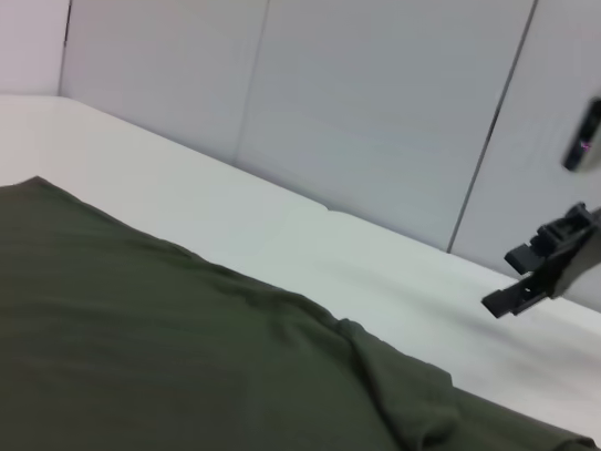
What's the distance from my viewpoint to the spot at x=246, y=446 in m? A rough figure will do. Tell me briefly.
Answer:
0.43 metres.
Depth estimate for the spot at x=3, y=100, please. I need it in m. A rough figure will do. Tell me briefly.
Answer:
Its depth is about 1.09 metres.
For the spot at x=487, y=185 and the spot at x=343, y=392, how much farther from the camera is the first in m? A rough figure will do. Tell me briefly.
Answer:
Approximately 0.39 metres.
Quick one: the spot at x=506, y=130 nearer the lens than the spot at x=179, y=122?
Answer:
Yes
Could you estimate how far the spot at x=497, y=155 is from the camera in m? A rough figure will do. Tell me briefly.
Answer:
Depth: 0.89 metres.
Judging from the image, how far is the spot at x=343, y=392 from the spot at x=497, y=155 in m? A rough figure will do. Tell me briefly.
Answer:
About 0.49 metres, straight-line.
